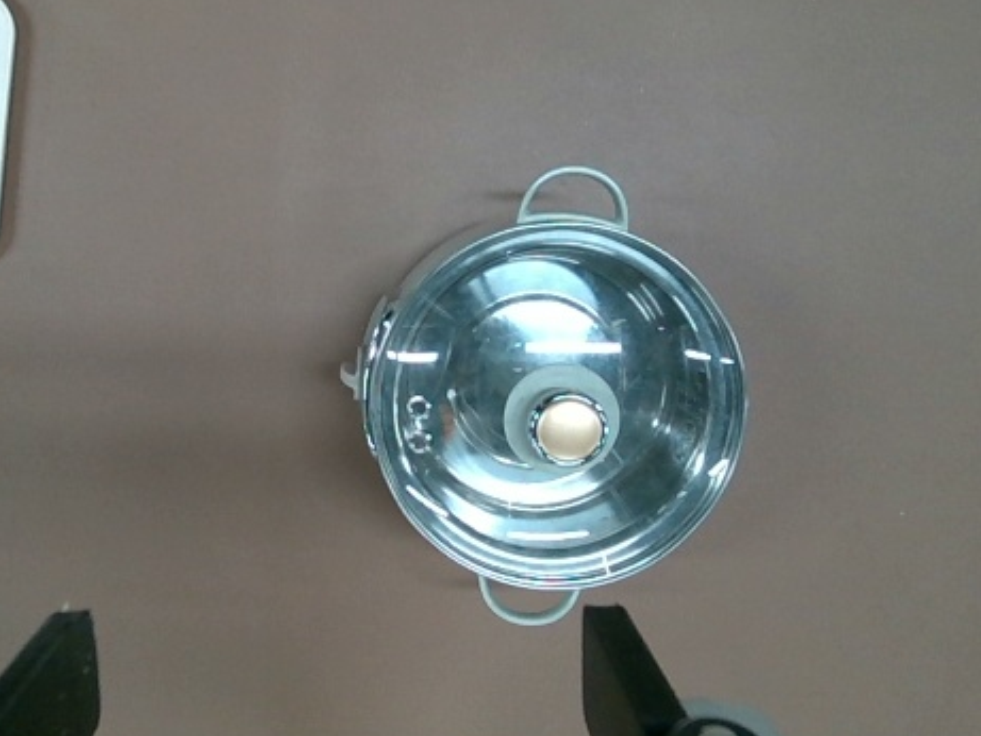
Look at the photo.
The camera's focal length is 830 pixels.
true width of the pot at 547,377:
0.24 metres
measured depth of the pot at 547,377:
0.50 metres
